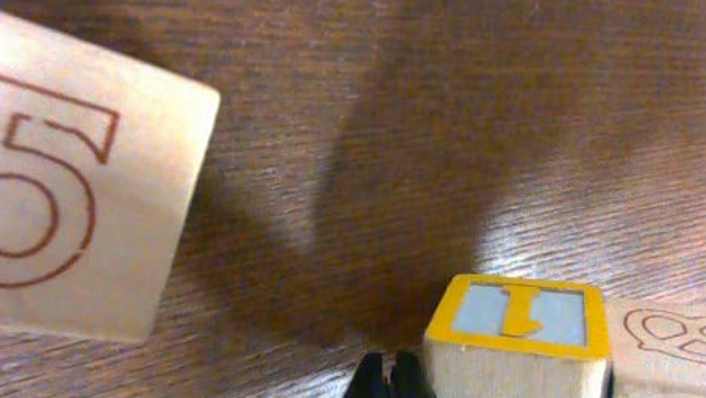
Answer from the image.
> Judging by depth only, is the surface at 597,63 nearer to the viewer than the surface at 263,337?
no
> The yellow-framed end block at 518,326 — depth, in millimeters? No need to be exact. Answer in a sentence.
By my estimate, the yellow-framed end block at 518,326 is 86 millimeters from the camera.
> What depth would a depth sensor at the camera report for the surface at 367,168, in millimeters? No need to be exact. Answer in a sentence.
The surface at 367,168 lies at roughly 98 millimeters from the camera.
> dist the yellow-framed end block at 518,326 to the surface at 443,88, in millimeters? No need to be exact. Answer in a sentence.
The yellow-framed end block at 518,326 and the surface at 443,88 are 48 millimeters apart.
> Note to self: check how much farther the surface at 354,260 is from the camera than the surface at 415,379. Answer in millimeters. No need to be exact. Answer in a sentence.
The camera's distance to the surface at 354,260 is greater than its distance to the surface at 415,379 by 22 millimeters.
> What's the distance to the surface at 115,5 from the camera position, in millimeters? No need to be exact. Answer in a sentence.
From the lens, the surface at 115,5 is about 78 millimeters away.
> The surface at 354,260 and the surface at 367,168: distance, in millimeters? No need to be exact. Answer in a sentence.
The actual distance between the surface at 354,260 and the surface at 367,168 is close to 18 millimeters.
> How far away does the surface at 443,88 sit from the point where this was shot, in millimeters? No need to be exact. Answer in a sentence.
The surface at 443,88 appears at a camera distance of 102 millimeters.
